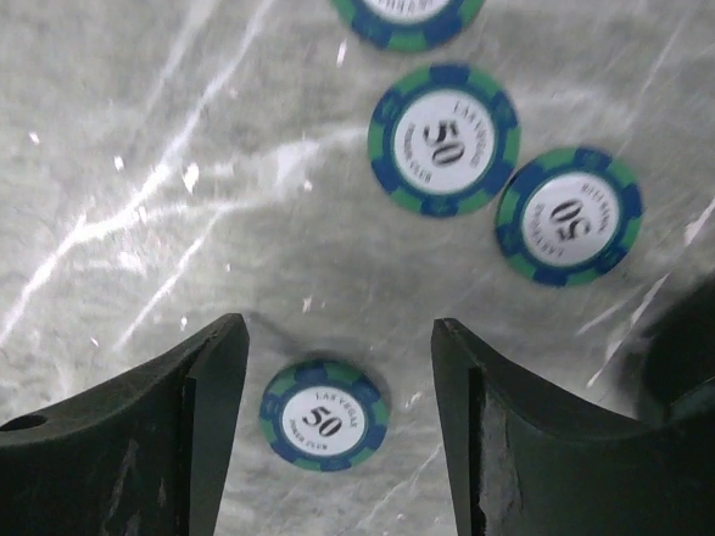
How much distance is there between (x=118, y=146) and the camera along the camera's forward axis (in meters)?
0.14

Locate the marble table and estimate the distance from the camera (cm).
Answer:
[17,157], 14.4 cm

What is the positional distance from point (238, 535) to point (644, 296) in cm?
16.1

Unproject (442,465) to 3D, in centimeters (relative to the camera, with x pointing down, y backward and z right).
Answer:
(6.7, -18.0, 2.9)

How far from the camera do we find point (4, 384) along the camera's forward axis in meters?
0.17

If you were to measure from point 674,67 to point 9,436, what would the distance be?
0.16 metres

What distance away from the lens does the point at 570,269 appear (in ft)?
0.50

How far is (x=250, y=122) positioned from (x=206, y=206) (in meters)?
0.03

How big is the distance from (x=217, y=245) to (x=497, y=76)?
0.09 meters

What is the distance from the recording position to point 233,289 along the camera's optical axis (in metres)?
0.16

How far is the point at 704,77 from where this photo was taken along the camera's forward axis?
0.439ft

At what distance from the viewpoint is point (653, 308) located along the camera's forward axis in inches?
6.21

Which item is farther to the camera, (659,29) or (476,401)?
(659,29)

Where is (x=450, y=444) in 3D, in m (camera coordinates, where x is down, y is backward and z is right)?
(0.039, -0.119, 0.021)

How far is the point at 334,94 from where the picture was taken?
13.7cm

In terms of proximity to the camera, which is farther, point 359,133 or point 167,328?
point 167,328

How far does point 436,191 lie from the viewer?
145mm

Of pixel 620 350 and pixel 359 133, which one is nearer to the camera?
pixel 359 133
